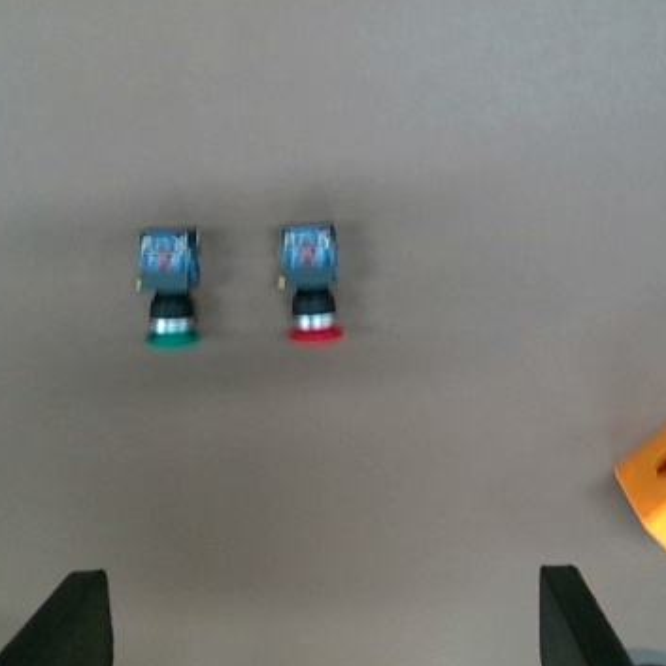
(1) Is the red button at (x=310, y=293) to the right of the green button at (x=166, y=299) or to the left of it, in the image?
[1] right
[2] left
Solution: 1
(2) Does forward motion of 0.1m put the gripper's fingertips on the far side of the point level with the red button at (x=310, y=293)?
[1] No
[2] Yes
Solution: 1
